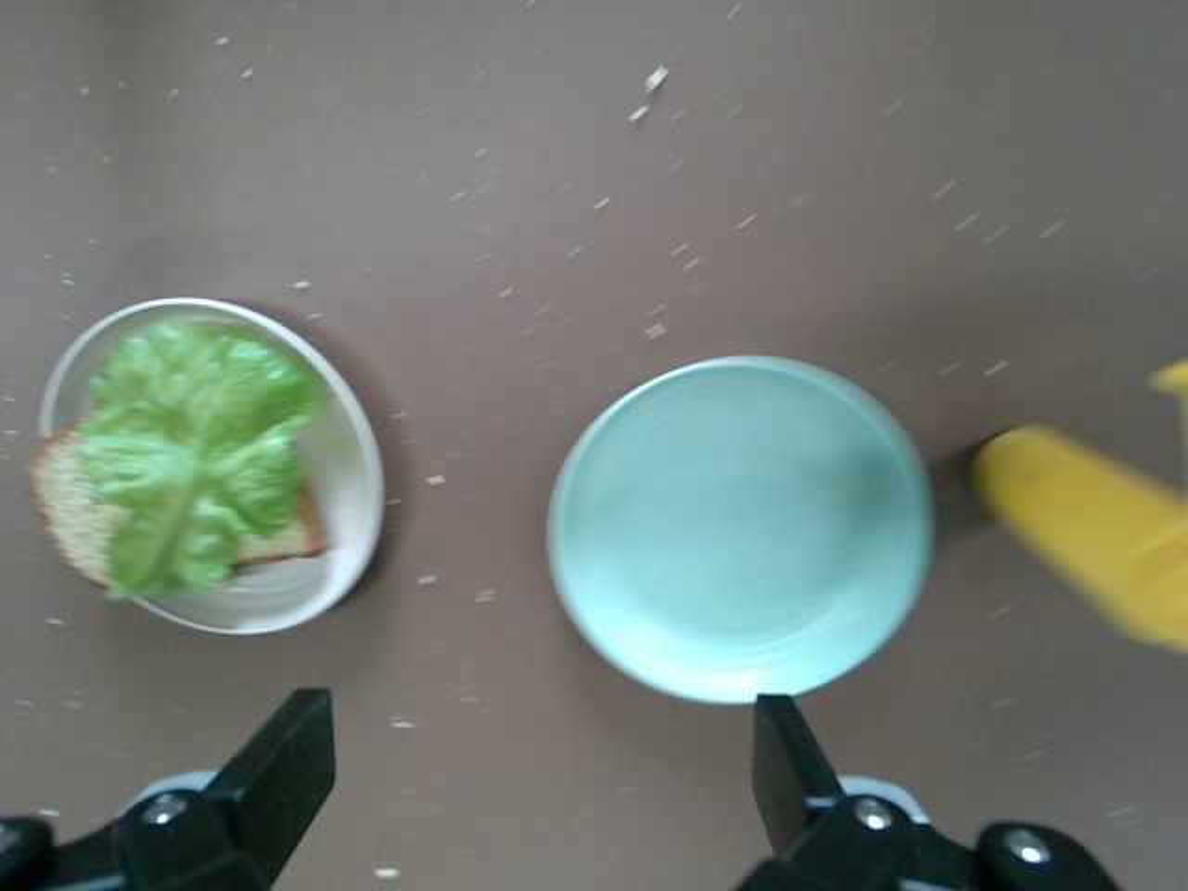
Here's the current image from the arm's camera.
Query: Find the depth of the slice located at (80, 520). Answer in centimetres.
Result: 40.4 cm
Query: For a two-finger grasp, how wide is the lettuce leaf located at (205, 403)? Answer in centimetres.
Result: 10.7 cm
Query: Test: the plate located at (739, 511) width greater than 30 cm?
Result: No
